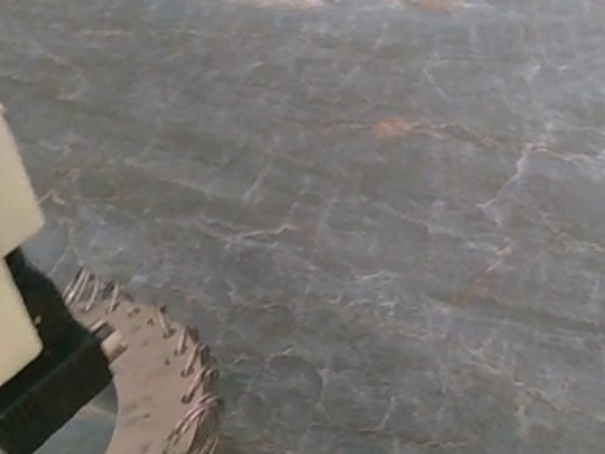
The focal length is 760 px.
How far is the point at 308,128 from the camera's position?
0.349m

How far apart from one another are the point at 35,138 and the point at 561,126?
0.241 metres

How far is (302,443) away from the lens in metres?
0.247

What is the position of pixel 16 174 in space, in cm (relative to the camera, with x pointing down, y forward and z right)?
(-0.5, 7.2, -2.6)

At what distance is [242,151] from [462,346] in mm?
137

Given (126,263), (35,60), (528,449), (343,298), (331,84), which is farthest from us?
(35,60)

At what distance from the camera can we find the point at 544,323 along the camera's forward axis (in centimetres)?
26.8

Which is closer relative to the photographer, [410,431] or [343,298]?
[410,431]

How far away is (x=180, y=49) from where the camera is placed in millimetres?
398

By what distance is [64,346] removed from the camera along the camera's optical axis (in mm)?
83

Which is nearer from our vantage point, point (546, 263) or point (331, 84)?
point (546, 263)

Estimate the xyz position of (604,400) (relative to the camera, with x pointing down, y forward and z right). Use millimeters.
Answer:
(59, 245, 102)

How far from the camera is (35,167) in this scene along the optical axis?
348mm

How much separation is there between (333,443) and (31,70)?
0.851ft

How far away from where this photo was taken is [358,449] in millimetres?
244

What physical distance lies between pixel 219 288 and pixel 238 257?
1.6 cm

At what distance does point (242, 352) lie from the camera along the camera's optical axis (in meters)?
0.273

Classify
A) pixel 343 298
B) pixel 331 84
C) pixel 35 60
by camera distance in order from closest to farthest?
pixel 343 298, pixel 331 84, pixel 35 60

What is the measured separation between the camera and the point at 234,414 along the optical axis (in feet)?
0.844

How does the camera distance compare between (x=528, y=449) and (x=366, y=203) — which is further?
(x=366, y=203)

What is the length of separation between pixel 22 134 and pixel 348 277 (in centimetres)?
17.7

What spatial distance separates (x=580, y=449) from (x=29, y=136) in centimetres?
27.6

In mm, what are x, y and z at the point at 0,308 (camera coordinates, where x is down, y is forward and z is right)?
(8, 75, -29)
